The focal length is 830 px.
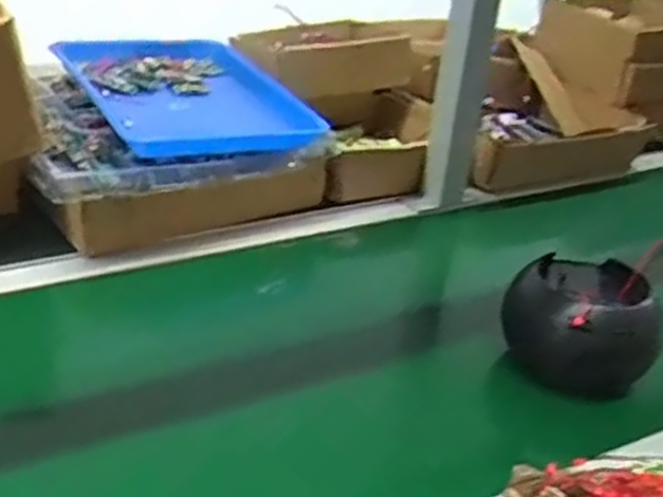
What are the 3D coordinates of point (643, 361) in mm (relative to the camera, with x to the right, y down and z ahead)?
(260, 94, 717)

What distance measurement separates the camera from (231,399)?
0.755 meters

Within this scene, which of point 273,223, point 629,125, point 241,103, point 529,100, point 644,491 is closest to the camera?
point 644,491

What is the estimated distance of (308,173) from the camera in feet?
3.251

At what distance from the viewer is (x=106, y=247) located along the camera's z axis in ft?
2.803

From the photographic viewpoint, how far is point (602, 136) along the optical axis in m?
1.135

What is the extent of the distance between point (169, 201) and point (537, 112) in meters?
0.717

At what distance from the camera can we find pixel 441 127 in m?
1.031

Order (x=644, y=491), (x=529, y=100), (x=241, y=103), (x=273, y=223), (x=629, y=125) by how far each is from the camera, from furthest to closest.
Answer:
(x=529, y=100) → (x=629, y=125) → (x=241, y=103) → (x=273, y=223) → (x=644, y=491)

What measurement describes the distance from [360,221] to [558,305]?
34.0 centimetres

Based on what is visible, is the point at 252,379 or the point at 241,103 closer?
the point at 252,379

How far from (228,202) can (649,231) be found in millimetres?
689

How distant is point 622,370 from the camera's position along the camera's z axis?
0.724m

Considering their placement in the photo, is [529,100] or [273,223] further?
[529,100]

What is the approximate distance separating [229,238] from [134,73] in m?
0.292

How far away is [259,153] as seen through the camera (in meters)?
0.920

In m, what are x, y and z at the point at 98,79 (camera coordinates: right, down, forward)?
(-0.291, -0.212, 1.023)

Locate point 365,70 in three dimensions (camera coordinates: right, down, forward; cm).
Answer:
(4.8, -25.8, 121.2)

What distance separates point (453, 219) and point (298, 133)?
8.84 inches

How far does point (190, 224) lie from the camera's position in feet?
2.946

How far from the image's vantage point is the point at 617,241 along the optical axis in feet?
4.126

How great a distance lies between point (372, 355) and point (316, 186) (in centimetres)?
26.7

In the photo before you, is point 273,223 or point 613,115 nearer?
point 273,223
